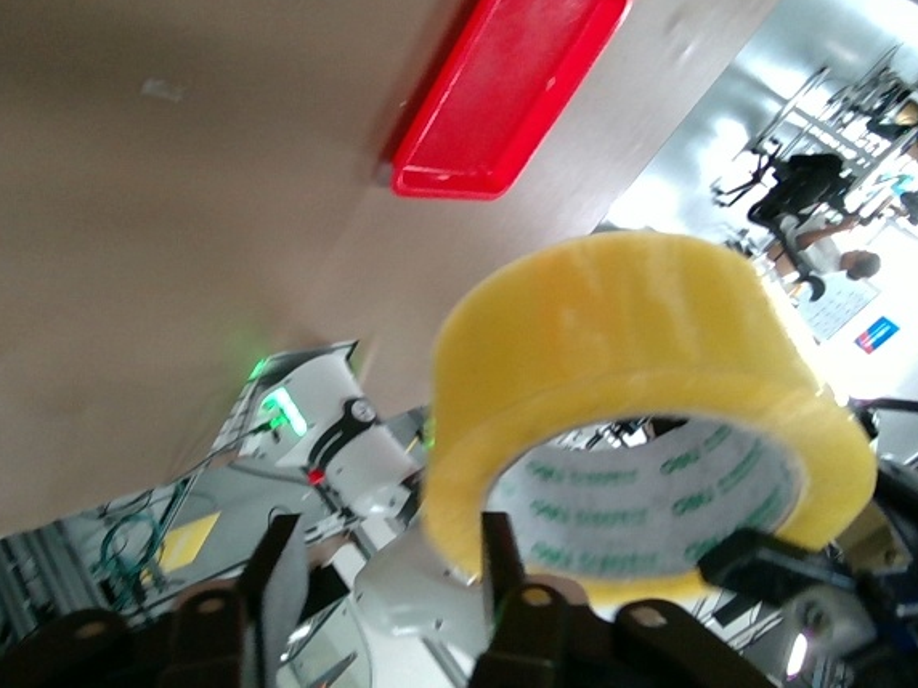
In gripper coordinates, the vertical delta from the gripper's pointing axis to the tape at [605, 327] is 5 cm up.
To be in line with the tape at [605, 327], the fingertips should slide 6 cm to the right.
